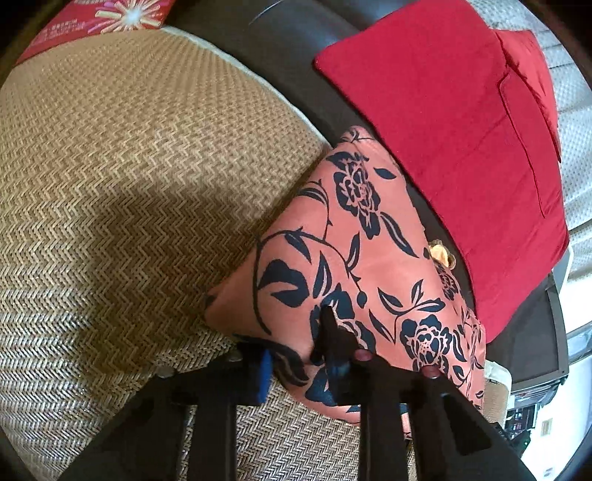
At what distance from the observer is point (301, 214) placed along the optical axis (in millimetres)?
126

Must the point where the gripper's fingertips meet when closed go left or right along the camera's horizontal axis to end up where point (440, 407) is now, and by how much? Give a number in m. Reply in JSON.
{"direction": "right", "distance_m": 0.046}

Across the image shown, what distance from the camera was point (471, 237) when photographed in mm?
314

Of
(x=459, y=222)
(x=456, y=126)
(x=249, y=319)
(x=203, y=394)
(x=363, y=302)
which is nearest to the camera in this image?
(x=203, y=394)

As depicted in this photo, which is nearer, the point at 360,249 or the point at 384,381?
the point at 384,381

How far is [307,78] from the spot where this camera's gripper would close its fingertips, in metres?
0.27

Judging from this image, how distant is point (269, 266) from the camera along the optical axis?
9.9 cm

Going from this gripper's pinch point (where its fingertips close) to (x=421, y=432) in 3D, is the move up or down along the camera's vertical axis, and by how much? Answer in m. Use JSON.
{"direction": "down", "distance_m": 0.019}

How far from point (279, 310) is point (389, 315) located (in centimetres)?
9.8

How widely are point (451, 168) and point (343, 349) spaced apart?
0.32 meters

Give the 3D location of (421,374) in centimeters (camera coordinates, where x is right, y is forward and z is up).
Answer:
(4.7, 6.7, -4.5)

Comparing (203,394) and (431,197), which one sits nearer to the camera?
(203,394)

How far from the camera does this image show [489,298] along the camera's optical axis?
0.38 meters

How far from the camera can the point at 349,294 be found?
0.13m

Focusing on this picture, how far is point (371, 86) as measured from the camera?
0.22m

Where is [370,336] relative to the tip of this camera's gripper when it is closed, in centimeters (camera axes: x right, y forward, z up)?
(4.9, 0.4, -1.8)

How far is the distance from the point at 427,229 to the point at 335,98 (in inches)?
9.42

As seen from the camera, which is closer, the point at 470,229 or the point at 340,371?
the point at 340,371

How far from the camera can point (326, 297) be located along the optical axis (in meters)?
0.11

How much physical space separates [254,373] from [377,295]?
4.24 inches

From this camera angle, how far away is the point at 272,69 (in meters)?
0.21

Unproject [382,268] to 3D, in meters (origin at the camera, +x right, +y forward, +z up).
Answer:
(0.064, 0.159, -0.010)

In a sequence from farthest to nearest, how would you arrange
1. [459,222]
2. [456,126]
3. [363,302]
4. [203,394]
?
[459,222]
[456,126]
[363,302]
[203,394]

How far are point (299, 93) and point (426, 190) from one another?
21.9 cm

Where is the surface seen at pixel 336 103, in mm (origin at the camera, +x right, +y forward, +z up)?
(51, 235, 188)

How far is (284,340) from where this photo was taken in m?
0.09

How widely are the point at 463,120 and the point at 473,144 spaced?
4.3 cm
